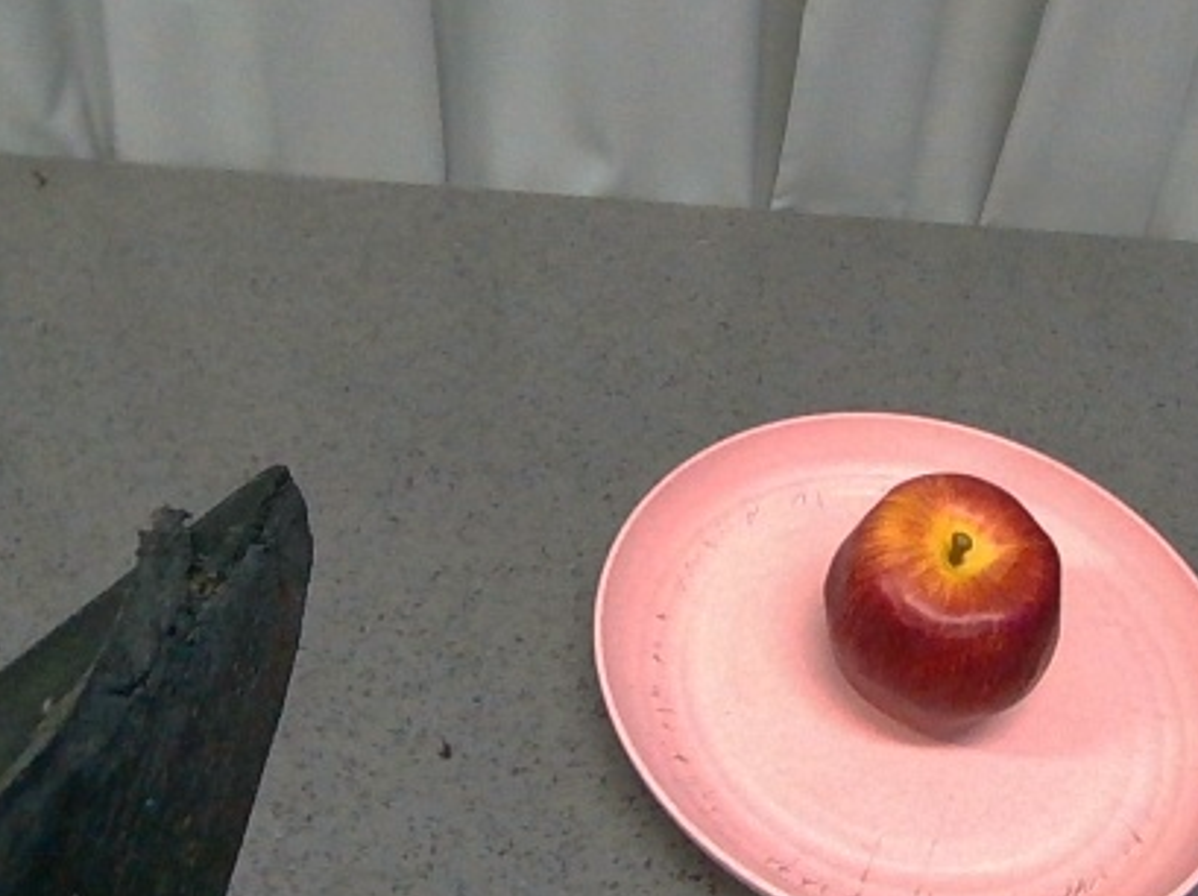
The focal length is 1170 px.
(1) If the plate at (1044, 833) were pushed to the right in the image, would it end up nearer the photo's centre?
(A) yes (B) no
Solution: (B)
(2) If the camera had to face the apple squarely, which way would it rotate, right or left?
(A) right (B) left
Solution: (A)
